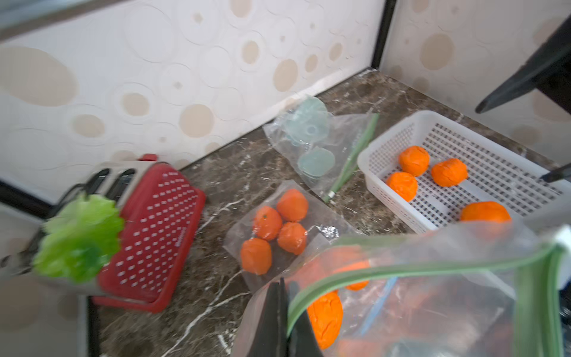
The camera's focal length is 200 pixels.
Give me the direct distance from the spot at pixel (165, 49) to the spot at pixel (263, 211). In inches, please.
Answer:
Best guess: 16.8 inches.
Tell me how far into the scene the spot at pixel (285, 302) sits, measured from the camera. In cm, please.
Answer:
The depth is 7.9 centimeters.
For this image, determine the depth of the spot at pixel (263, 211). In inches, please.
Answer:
The depth is 17.9 inches.
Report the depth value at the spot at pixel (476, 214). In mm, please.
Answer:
Estimated at 397 millimeters.
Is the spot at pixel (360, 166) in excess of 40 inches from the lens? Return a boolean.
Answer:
false
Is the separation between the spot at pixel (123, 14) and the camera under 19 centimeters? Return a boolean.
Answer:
false
